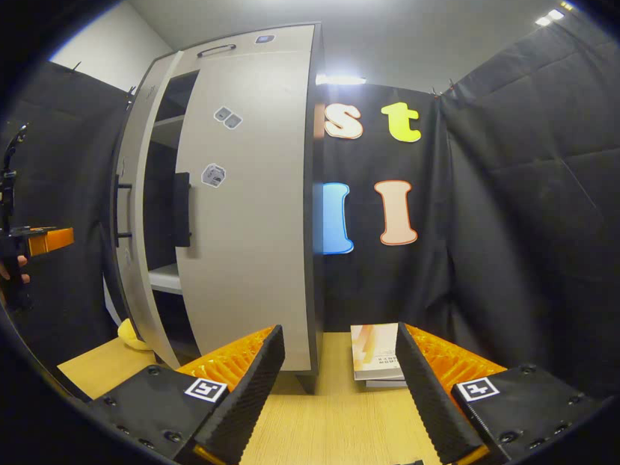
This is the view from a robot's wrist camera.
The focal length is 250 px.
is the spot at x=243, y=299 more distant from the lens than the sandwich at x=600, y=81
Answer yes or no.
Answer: not in view
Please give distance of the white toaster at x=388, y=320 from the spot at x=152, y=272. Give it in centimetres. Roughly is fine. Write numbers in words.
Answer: no white toaster in this image
Say the depth of the shelf at x=165, y=277. Give it in centimetres. Roughly is fine. Write numbers in words.
Answer: sixty centimetres
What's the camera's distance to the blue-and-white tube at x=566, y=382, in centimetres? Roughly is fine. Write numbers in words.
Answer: can't see any blue-and-white tube
